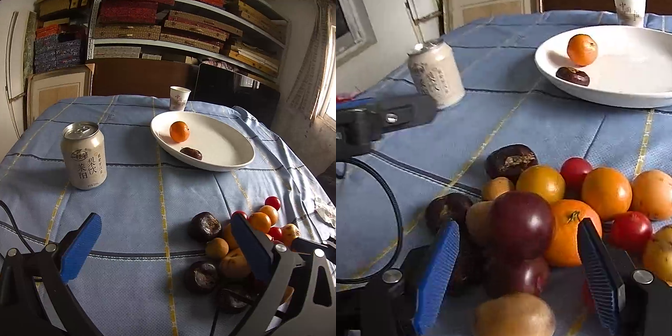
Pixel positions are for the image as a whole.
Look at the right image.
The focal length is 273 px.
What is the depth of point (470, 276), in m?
0.157
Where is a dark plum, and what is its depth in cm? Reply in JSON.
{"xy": [521, 224], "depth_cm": 13.1}
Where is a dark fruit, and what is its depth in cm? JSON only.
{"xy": [573, 76], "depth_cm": 29.8}
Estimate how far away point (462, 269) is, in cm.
15.8
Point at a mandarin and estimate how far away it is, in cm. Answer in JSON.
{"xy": [582, 49], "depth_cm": 33.2}
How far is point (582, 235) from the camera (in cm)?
10.2
